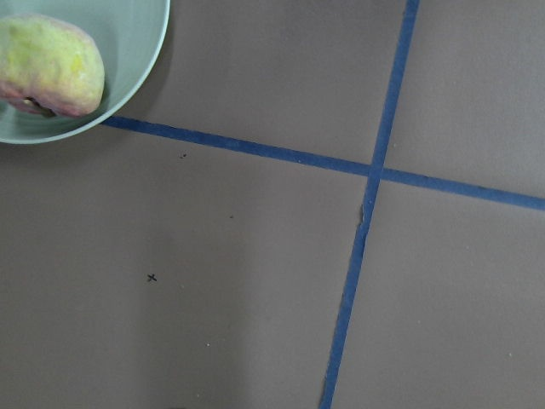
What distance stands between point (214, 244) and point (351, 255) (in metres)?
0.116

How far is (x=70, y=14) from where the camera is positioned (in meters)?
0.321

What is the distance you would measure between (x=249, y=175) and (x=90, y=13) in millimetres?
185

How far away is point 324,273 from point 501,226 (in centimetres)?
15.3

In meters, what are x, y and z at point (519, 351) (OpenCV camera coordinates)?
(0.209, 0.126, 0.334)

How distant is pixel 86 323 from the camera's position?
339 millimetres

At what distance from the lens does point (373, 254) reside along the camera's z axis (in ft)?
1.090

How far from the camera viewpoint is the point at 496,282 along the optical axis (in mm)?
332

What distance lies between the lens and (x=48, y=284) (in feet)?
1.108

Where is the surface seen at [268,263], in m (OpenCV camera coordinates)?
(-0.004, 0.051, 0.334)

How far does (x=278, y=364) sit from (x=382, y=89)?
24.8 cm

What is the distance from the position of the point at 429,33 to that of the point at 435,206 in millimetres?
143

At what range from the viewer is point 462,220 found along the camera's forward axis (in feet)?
1.082

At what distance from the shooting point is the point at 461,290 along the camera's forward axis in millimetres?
332

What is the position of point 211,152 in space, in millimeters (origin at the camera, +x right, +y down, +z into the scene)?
(-52, -42, 331)

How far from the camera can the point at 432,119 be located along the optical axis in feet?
1.073

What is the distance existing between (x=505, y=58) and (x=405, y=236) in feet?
0.552

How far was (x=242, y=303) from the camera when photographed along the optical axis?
0.336 m
